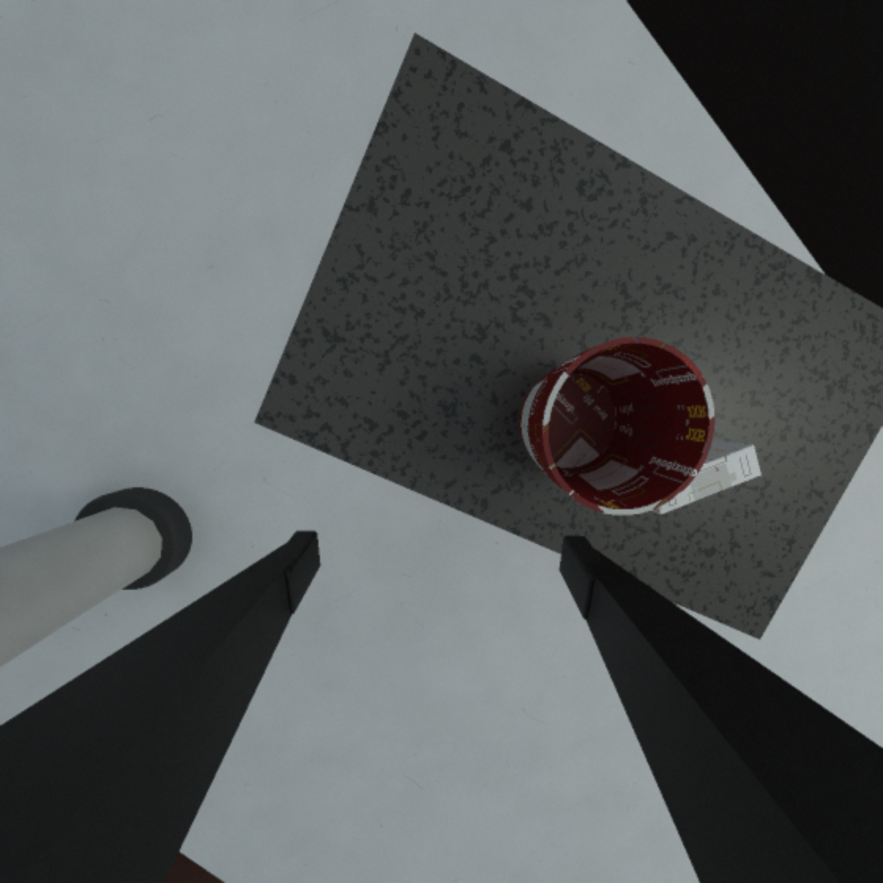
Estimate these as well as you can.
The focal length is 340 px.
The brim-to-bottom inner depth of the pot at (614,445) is 94 millimetres.
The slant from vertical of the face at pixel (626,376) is 9°.
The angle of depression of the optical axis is 82°.
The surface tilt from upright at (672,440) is 6°.
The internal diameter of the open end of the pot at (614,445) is 116 millimetres.
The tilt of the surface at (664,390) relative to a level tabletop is 84°.
